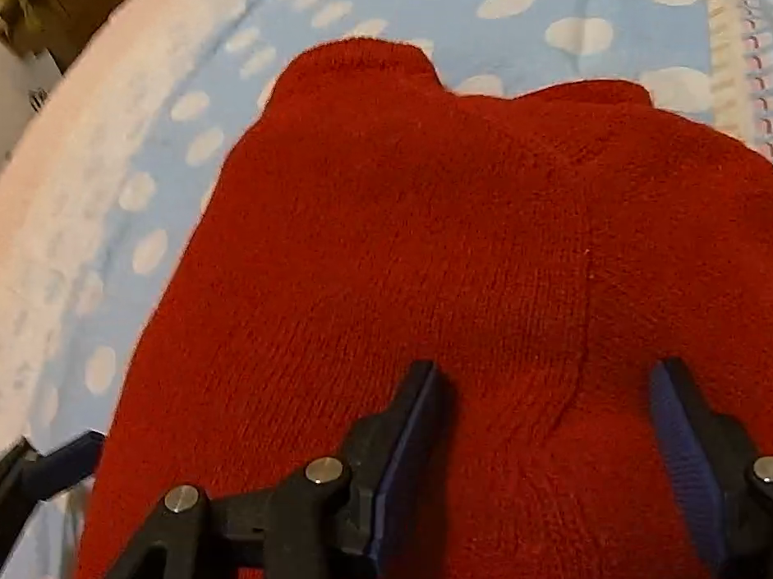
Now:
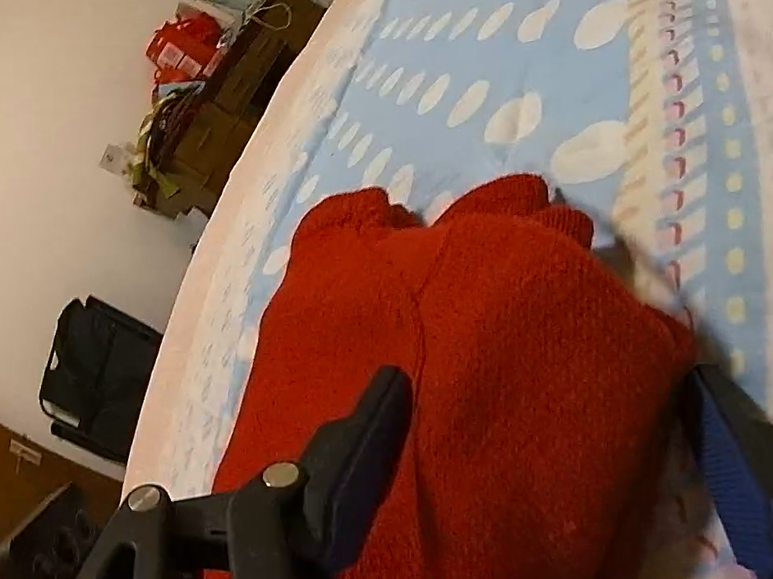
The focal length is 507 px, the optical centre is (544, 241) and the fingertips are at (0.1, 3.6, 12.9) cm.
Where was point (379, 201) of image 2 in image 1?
[425, 61]
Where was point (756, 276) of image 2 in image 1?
out of view
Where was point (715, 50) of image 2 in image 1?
out of view
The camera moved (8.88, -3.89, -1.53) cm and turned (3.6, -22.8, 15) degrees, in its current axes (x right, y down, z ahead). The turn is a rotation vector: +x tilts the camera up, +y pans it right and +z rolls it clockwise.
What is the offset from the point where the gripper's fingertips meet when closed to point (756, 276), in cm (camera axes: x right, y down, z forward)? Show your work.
Same point in image 1: out of view, so can't triangulate
Estimated depth ≈ 11.7 cm
Right of the camera ≈ 5.2 cm
Down from the camera ≈ 0.9 cm
From the fingertips = (right, down, depth) − fingertips = (5.2, 0.9, 11.7) − (0.1, 3.6, 12.9) = (5.1, -2.7, -1.2) cm
Between the fingers? no
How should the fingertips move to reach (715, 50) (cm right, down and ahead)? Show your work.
Same point in image 1: out of view, so can't triangulate
Estimated depth ≈ 16.0 cm
Right of the camera ≈ 5.9 cm
Down from the camera ≈ -6.6 cm
From the fingertips = (right, down, depth) − fingertips = (5.9, -6.6, 16.0) − (0.1, 3.6, 12.9) = (5.8, -10.2, 3.1) cm
Between the fingers? no
